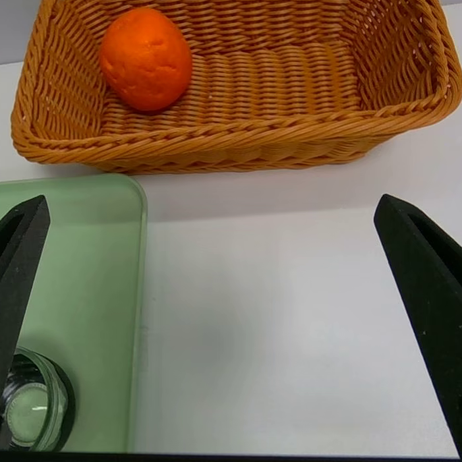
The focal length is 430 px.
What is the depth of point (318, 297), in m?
0.303
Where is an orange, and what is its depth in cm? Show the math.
Position in the image: (145, 51)
Opposite edges: (115, 20), (177, 98)
Size in the image = √((177 − 115)² + (98 − 20)²) = 100 px
Real size ≈ 7.5 cm
Depth = focal length × real size ÷ size in the image = 430 × 7.5 ÷ 100 = 32.2 cm
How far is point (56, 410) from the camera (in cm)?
25.6
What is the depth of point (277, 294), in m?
0.309
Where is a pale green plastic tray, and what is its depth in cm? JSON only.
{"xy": [83, 309], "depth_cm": 32.9}
